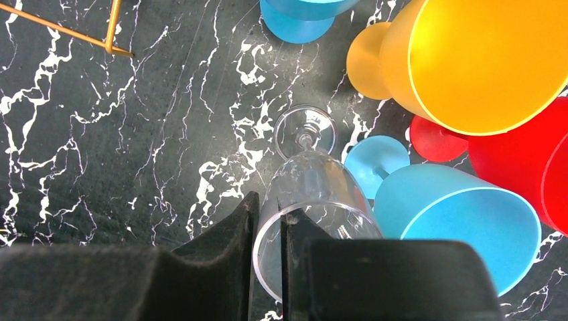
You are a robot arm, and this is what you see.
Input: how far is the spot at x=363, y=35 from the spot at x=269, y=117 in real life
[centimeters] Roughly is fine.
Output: 12
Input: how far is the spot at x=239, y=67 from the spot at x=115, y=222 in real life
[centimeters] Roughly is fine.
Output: 23
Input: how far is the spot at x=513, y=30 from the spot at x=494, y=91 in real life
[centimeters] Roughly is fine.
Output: 3
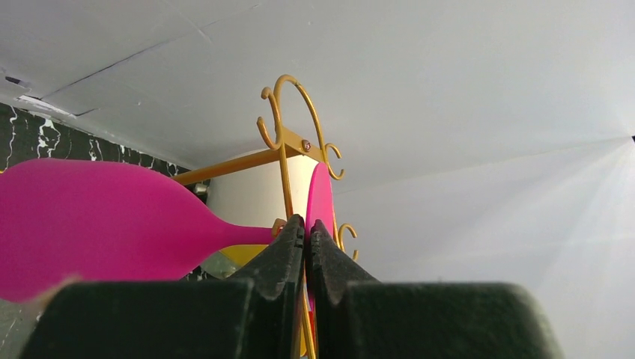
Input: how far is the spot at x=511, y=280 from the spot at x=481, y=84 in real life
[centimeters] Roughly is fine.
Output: 59
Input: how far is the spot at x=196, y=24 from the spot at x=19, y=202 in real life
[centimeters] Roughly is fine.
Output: 24
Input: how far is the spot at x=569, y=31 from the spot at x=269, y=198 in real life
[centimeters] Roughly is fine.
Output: 46
